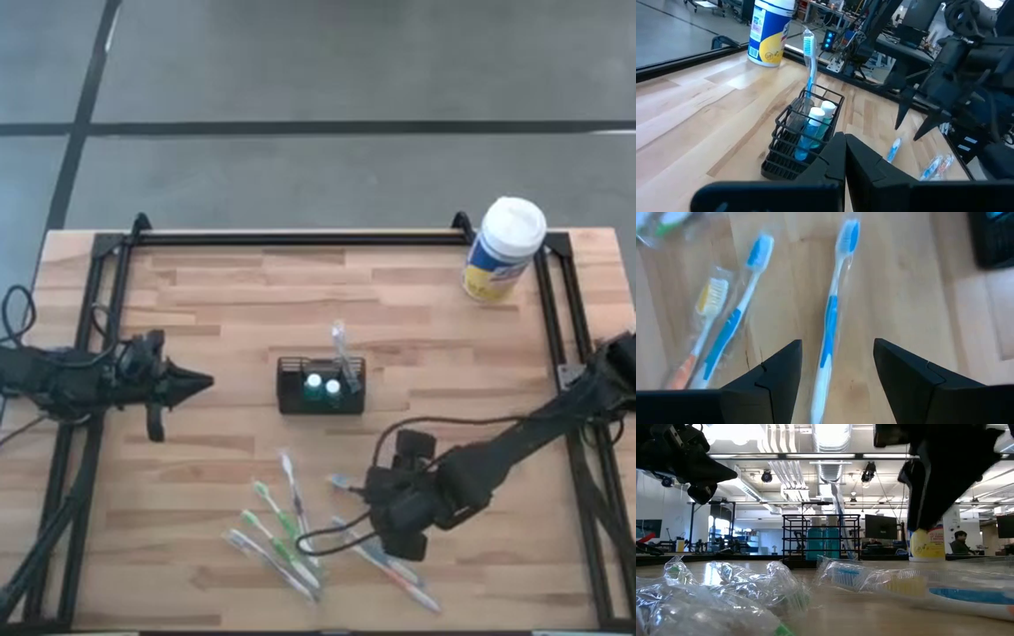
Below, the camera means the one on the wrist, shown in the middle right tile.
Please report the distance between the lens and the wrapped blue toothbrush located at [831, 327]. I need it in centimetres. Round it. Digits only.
16
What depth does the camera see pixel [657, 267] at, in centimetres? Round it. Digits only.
15
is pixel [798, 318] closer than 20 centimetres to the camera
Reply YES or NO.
YES
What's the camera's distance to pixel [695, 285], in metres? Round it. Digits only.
0.15
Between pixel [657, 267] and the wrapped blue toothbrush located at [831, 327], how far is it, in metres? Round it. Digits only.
0.14
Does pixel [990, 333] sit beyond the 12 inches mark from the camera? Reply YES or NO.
NO
